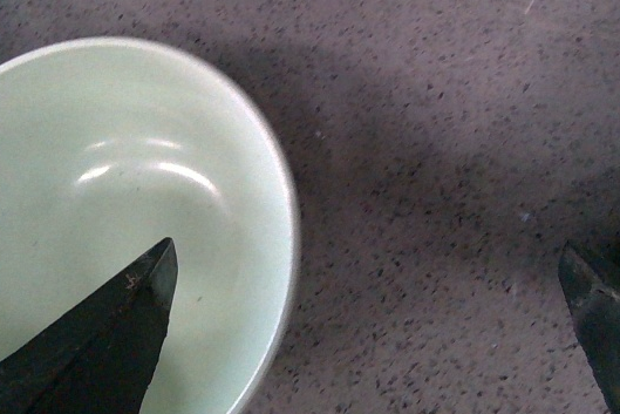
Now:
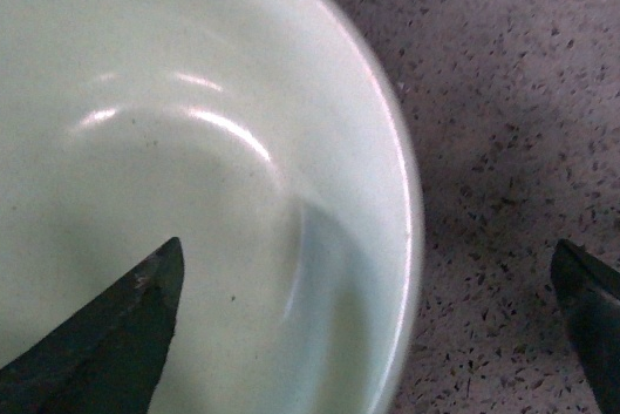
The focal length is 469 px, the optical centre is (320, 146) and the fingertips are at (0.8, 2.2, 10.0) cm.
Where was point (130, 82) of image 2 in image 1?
[117, 146]
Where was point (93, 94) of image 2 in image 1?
[90, 156]
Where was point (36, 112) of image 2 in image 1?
[48, 172]
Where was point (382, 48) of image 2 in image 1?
[303, 107]
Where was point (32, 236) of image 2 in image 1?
[51, 261]
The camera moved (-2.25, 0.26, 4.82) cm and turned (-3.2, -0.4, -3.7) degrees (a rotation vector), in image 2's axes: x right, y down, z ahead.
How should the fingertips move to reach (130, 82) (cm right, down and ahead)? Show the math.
Same point in image 1: (117, 146)
Lens distortion: small
Corrected for the turn = (117, 146) rotated by (3.2, 0.4, 3.7) degrees = (122, 107)
Disparity in y = 107 - 82 = 25 px
Pixels from centre = 107 - 146 = -39 px
Depth = (focal length * move down - pixels from centre * move ahead) / disparity = (469 * 0.26 - (-39) * 4.82) / 25 = (121.94 - (-187.98)) / 25 = 309.92 / 25 = 12.4 cm
Right of the camera = (x - centre x) * depth / focal length = (130 - 320) * 12.4 / 469 = -5.0 cm
Down from the camera = (y - centre y) * depth / focal length = (82 - 146) * 12.4 / 469 = -1.7 cm
Offset = (right, down, depth) - fingertips = (-5.0, -1.7, 12.4) - (0.8, 2.2, 10.0) = (-5.8, -3.9, 2.4) cm
Is that point where the fingertips would close? no
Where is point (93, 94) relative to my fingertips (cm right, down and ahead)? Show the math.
Same point in image 1: (90, 156)
Lens distortion: small
Corrected for the turn = (90, 156) rotated by (3.2, 0.4, 3.7) degrees = (94, 115)
Disparity in y = 115 - 94 = 21 px
Pixels from centre = 115 - 146 = -31 px
Depth = (focal length * move down - pixels from centre * move ahead) / disparity = (469 * 0.26 - (-31) * 4.82) / 21 = (121.94 - (-149.42)) / 21 = 271.36 / 21 = 12.9 cm
Right of the camera = (x - centre x) * depth / focal length = (93 - 320) * 12.9 / 469 = -6.2 cm
Down from the camera = (y - centre y) * depth / focal length = (94 - 146) * 12.9 / 469 = -1.4 cm
Offset = (right, down, depth) - fingertips = (-6.2, -1.4, 12.9) - (0.8, 2.2, 10.0) = (-7.0, -3.6, 2.9) cm
Is that point where the fingertips would close? no
